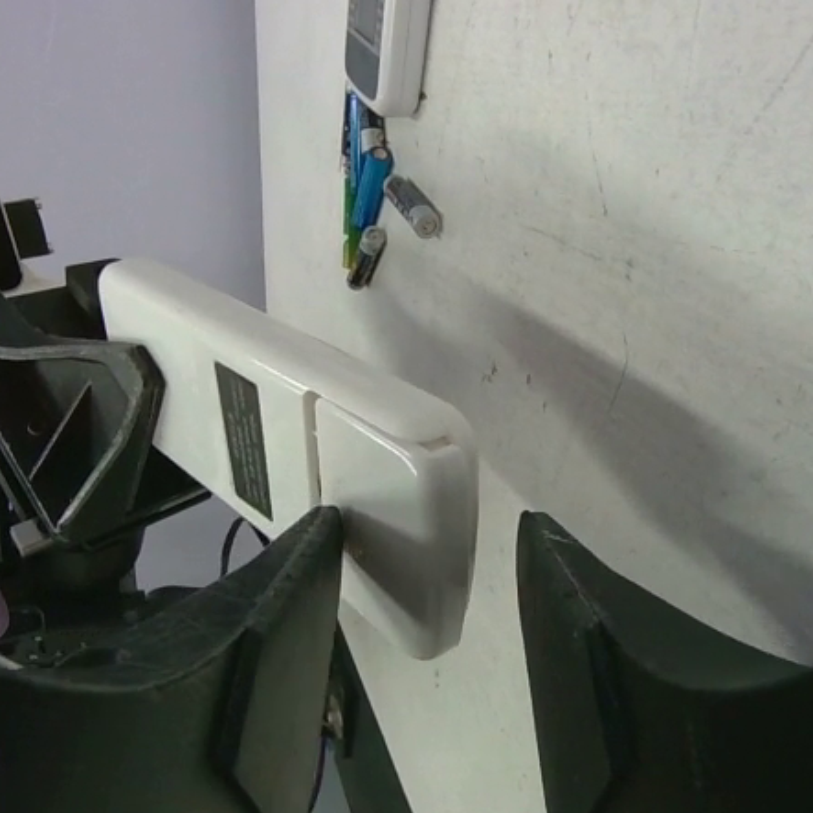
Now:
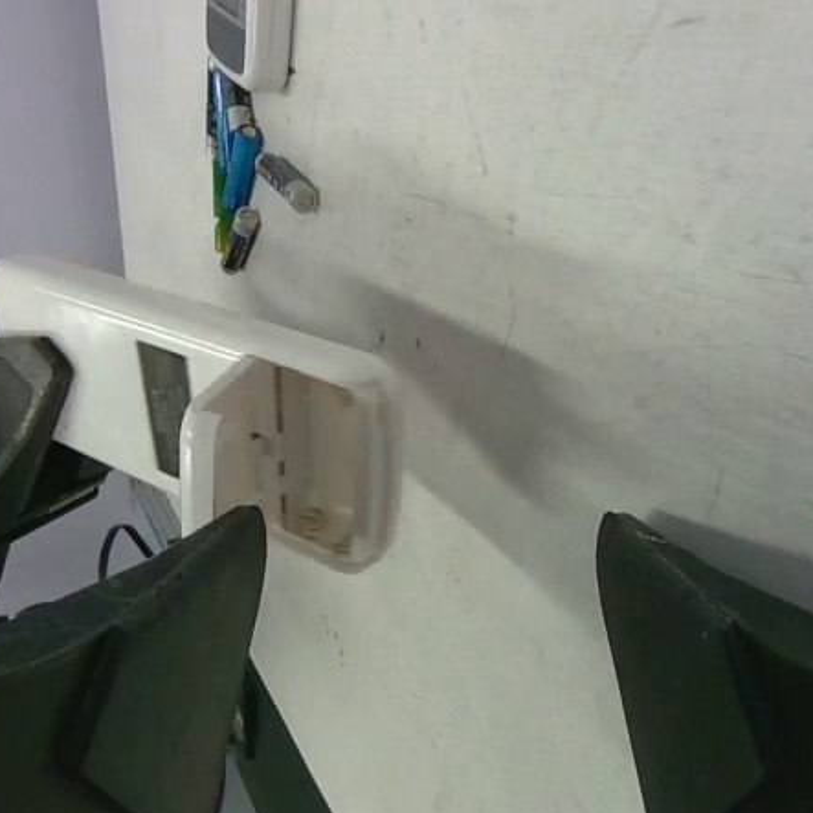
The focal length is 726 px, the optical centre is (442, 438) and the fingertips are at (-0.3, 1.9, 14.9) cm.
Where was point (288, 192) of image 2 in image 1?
[412, 216]
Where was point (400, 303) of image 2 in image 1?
[514, 337]
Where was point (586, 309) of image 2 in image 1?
[703, 367]
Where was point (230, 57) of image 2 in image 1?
[364, 82]
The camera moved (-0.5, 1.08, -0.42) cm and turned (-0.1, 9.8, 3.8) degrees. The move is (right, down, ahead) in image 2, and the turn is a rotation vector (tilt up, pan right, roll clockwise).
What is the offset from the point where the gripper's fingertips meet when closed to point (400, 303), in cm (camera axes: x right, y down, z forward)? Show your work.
In image 1: (514, 337)
Lens distortion: small
With the camera's turn undone = (514, 337) rotated by (0.1, -9.8, -3.8) degrees = (383, 335)
Shift in y = 335 - 303 = 32 px
Pixels from centre = 335 - 438 = -103 px
Depth = (focal length * move down - pixels from centre * move ahead) / shift = (726 * 1.08 - (-103) * (-0.42)) / 32 = (784.08 - 43.26) / 32 = 740.82 / 32 = 23.2 cm
Right of the camera = (x - centre x) * depth / focal length = (400 - 442) * 23.2 / 726 = -1.3 cm
Down from the camera = (y - centre y) * depth / focal length = (303 - 438) * 23.2 / 726 = -4.3 cm
Offset = (right, down, depth) - fingertips = (-1.3, -4.3, 23.2) - (-0.3, 1.9, 14.9) = (-1.0, -6.2, 8.3) cm
Would the fingertips close on that exact spot? no
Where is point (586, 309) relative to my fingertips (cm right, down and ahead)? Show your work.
In image 1: (703, 367)
Lens distortion: small
With the camera's turn undone = (703, 367) rotated by (0.1, -9.8, -3.8) degrees = (565, 356)
Shift in y = 356 - 309 = 47 px
Pixels from centre = 356 - 438 = -82 px
Depth = (focal length * move down - pixels from centre * move ahead) / shift = (726 * 1.08 - (-82) * (-0.42)) / 47 = (784.08 - 34.44) / 47 = 749.64 / 47 = 15.9 cm
Right of the camera = (x - centre x) * depth / focal length = (586 - 442) * 15.9 / 726 = 3.2 cm
Down from the camera = (y - centre y) * depth / focal length = (309 - 438) * 15.9 / 726 = -2.8 cm
Offset = (right, down, depth) - fingertips = (3.2, -2.8, 15.9) - (-0.3, 1.9, 14.9) = (3.5, -4.7, 1.0) cm
Would the fingertips close on that exact spot? no
